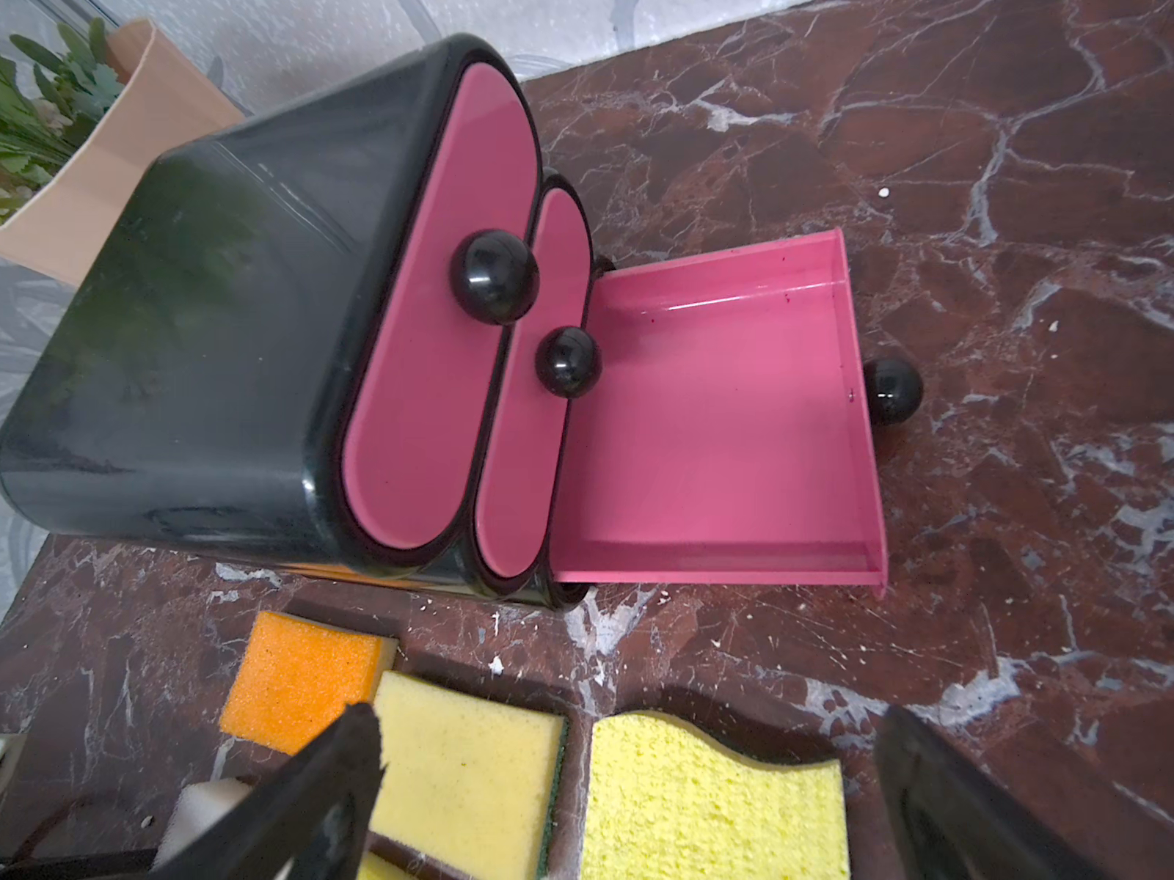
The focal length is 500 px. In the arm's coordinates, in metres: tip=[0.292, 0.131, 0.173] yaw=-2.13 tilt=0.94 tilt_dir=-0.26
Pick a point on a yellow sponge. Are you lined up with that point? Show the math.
Yellow sponge: pixel (694, 811)
Going straight down, the gripper lands at: (755, 701)
Offset right in the image: about -0.026 m
Offset up in the image: about -0.040 m
Image right, in the arm's axes = (cos(yaw), sin(yaw)) = (cos(-2.13), sin(-2.13)) = (-0.531, -0.848)
Image up, in the arm's axes = (-sin(yaw), cos(yaw)) = (0.848, -0.531)
Move = offset right * image right + offset up * image up = -0.026 * (-0.531, -0.848) + (-0.040) * (0.848, -0.531) = (-0.020, 0.043) m
Target = tip + move = (0.292, 0.131) + (-0.020, 0.043) = (0.272, 0.174) m
Distance to move = sqrt((-0.020)^2 + 0.043^2) = 0.047 m
Lined up (within 0.02 m)? 0.047 >= 0.02, so no
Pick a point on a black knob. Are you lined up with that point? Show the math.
Black knob: pixel (494, 261)
Going straight down, the gripper lands at: (755, 701)
Offset right in the image: about -0.050 m
Offset up in the image: about 0.127 m
Image right, in the arm's axes = (cos(yaw), sin(yaw)) = (cos(-2.13), sin(-2.13)) = (-0.531, -0.848)
Image up, in the arm's axes = (-sin(yaw), cos(yaw)) = (0.848, -0.531)
Move = offset right * image right + offset up * image up = -0.050 * (-0.531, -0.848) + 0.127 * (0.848, -0.531) = (0.134, -0.025) m
Target = tip + move = (0.292, 0.131) + (0.134, -0.025) = (0.426, 0.106) m
Distance to move = sqrt(0.134^2 + (-0.025)^2) = 0.136 m
Lined up (within 0.02 m)? 0.136 >= 0.02, so no
